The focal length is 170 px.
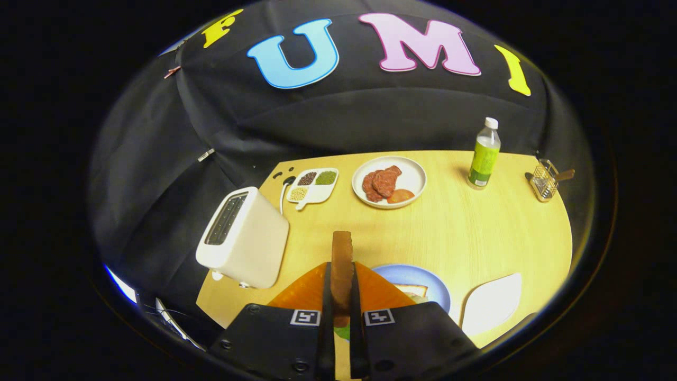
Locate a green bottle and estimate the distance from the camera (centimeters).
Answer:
(483,156), 28.4 centimeters

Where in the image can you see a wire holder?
[545,182]

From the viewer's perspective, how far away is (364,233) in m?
0.373

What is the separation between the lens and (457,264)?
0.837 feet

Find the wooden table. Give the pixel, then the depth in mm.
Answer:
(476, 232), 285 mm

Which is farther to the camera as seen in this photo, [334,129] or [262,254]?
[334,129]

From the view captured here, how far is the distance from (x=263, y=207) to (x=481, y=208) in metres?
0.499

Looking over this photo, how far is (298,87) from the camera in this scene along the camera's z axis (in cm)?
46.6

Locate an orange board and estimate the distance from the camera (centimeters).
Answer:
[307, 291], 9.3 centimeters

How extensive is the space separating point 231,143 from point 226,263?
2.534ft

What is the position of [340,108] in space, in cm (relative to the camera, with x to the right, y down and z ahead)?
(-0.9, -35.1, 52.2)

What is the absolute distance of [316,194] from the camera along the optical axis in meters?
0.488

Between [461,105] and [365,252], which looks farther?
[461,105]

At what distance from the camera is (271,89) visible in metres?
0.482

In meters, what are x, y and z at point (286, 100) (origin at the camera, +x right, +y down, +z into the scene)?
(-0.207, -0.411, 0.520)

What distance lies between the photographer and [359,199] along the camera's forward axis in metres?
0.452

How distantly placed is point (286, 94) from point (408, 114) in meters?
0.435

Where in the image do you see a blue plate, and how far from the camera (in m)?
(423,280), 0.244 m

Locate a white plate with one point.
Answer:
(414, 177)

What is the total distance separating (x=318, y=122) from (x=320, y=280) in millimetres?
620

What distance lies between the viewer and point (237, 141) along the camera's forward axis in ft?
2.356

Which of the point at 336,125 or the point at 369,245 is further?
the point at 336,125

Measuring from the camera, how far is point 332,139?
0.639 metres
